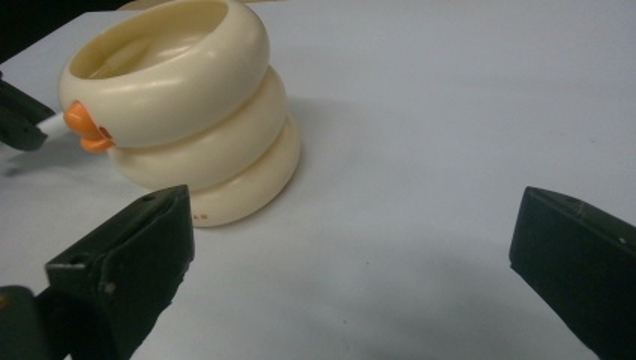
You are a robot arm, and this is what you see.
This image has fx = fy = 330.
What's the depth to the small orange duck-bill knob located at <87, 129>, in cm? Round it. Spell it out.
thirteen centimetres
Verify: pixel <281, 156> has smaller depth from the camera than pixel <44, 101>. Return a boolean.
true
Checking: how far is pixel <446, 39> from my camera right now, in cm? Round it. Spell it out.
twenty-eight centimetres
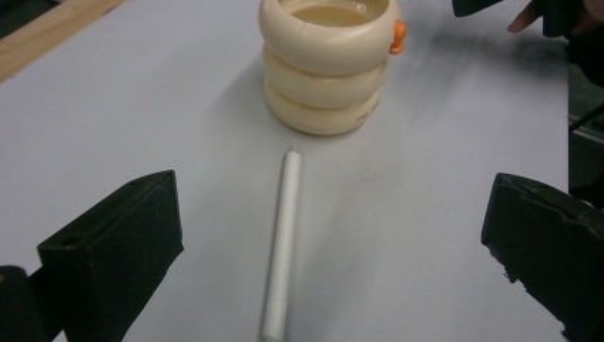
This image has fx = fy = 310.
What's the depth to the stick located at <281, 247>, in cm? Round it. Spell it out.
twenty-one centimetres
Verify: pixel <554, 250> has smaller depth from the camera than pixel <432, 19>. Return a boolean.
true
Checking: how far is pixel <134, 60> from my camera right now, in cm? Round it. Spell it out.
thirty-two centimetres
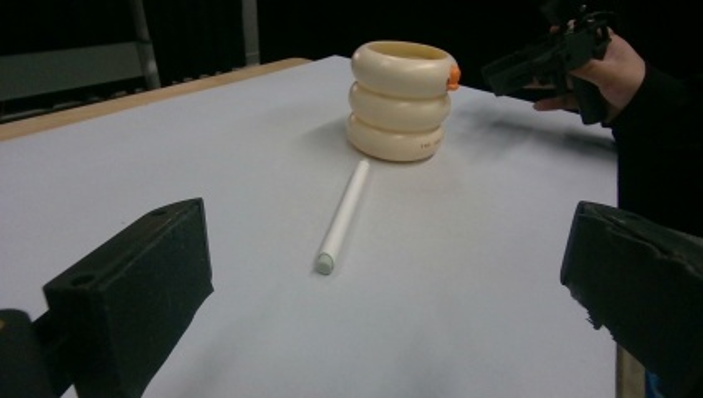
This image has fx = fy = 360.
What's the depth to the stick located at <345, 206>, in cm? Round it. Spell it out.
twenty-eight centimetres
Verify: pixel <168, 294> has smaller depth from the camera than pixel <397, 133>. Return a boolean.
true
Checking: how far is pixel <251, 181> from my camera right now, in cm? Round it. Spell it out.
thirty-one centimetres
